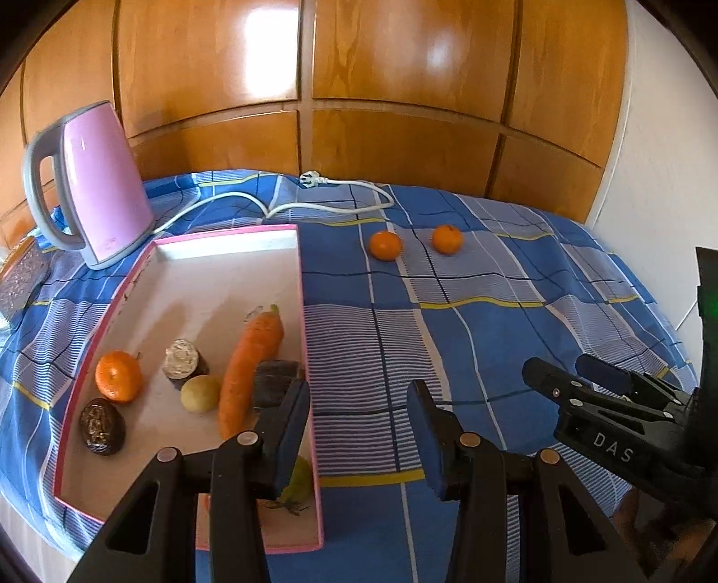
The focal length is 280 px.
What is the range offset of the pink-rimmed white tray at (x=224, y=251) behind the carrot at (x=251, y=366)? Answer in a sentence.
Along the optical axis, the pink-rimmed white tray at (x=224, y=251) lies beyond the carrot at (x=251, y=366) by 130 mm.
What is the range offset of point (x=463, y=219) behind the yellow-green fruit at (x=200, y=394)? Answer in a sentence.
Along the optical axis, point (x=463, y=219) lies beyond the yellow-green fruit at (x=200, y=394) by 267 mm.
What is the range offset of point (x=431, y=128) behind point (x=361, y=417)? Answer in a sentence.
Along the optical axis, point (x=431, y=128) lies beyond point (x=361, y=417) by 276 mm.
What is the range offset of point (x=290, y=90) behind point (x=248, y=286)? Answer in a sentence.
Along the optical axis, point (x=290, y=90) lies beyond point (x=248, y=286) by 117 mm.
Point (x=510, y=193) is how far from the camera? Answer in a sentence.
The z-distance from the camera to point (x=510, y=193) is 542 mm.
